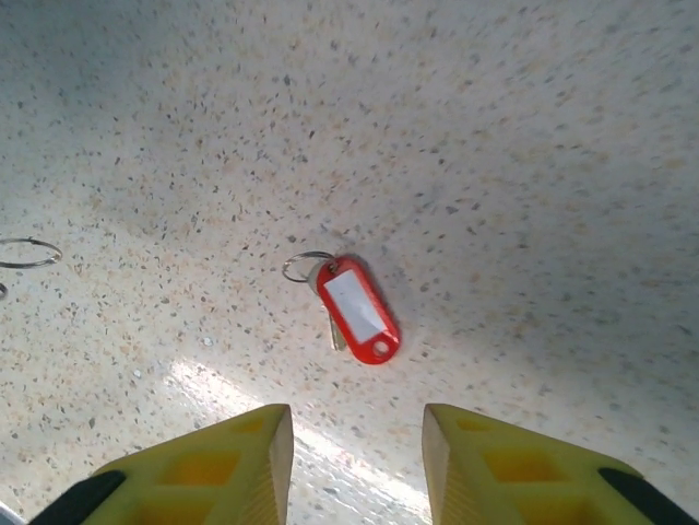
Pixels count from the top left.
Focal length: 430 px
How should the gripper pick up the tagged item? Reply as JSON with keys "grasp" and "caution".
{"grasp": "Close the jaws across the narrow width of the plastic tag", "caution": "Grip gently and avoid snagging the metal ring"}
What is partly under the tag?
A metal key
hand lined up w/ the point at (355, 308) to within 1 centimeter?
No
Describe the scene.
A red key tag with a blank white label lies on a pale speckled surface, with a metal ring attached and a key partly hidden beneath it. Another metal ring is partly visible at the left edge. Two yellow gripper fingers reach in from the bottom, and a bright streak of light reflects off the surface.
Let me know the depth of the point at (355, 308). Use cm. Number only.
18.3
